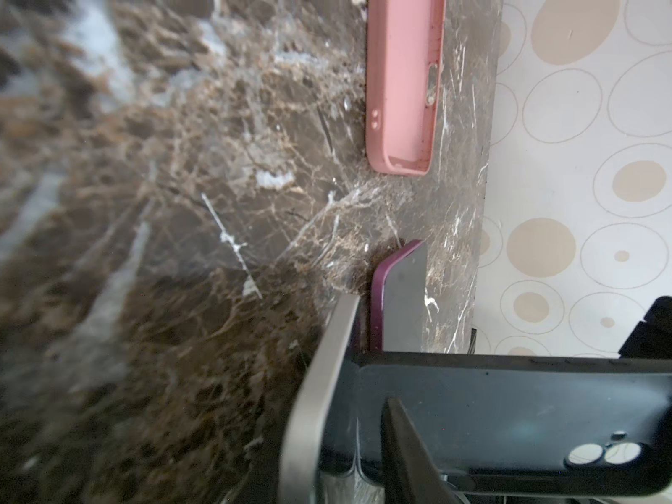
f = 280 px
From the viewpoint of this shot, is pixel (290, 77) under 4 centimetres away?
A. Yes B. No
B.
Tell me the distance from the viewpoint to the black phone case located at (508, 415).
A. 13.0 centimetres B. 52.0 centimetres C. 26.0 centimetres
A.
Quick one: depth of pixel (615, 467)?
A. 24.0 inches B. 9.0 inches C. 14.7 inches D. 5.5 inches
D.
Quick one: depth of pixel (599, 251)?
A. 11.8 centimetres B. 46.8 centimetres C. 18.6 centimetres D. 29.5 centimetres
B.
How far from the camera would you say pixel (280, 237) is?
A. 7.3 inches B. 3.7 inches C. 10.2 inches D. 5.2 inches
B.
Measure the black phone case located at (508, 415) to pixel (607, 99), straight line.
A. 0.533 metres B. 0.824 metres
A.
